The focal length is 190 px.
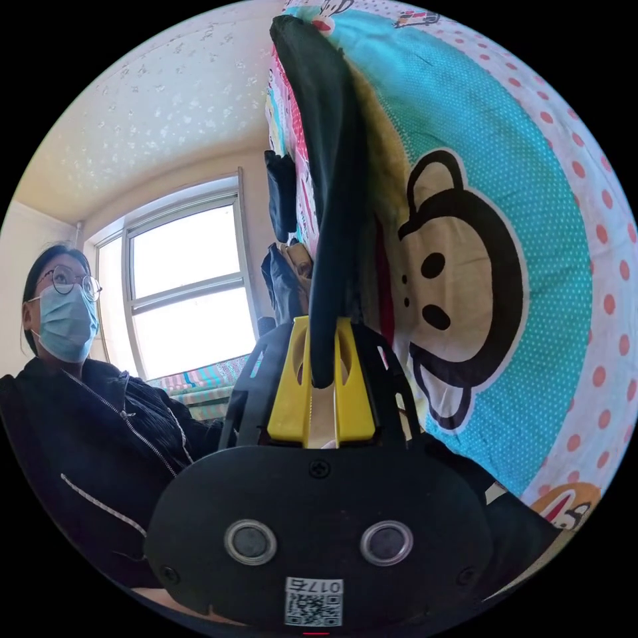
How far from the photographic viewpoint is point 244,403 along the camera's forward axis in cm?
7.0

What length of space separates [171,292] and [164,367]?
63.6 cm

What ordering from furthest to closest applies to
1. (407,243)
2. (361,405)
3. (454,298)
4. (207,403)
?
(207,403) → (407,243) → (454,298) → (361,405)

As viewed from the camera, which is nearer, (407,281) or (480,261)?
(480,261)

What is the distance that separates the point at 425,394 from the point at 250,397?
0.133 metres

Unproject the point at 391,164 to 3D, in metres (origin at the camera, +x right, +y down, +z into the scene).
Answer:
(0.060, -0.132, 0.112)

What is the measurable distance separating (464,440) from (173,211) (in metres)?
2.007

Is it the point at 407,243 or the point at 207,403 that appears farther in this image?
the point at 207,403

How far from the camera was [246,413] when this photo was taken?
0.065 meters

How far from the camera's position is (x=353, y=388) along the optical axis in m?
0.075

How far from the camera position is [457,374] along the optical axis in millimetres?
98

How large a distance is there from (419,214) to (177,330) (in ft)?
5.473

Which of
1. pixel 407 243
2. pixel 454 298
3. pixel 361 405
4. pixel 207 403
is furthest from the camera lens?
pixel 207 403

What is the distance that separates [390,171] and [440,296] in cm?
11.1

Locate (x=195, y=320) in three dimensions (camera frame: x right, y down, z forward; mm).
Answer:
(-969, -37, 1280)

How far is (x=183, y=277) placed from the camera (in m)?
1.234

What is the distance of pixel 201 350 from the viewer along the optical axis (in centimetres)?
130.3

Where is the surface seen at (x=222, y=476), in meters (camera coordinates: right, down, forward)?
(-0.028, 0.044, 0.040)

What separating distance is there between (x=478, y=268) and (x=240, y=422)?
136 mm

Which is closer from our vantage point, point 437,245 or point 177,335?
point 437,245

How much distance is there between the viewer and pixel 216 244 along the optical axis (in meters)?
1.265

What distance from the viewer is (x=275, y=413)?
6.6 centimetres

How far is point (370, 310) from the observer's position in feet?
0.675
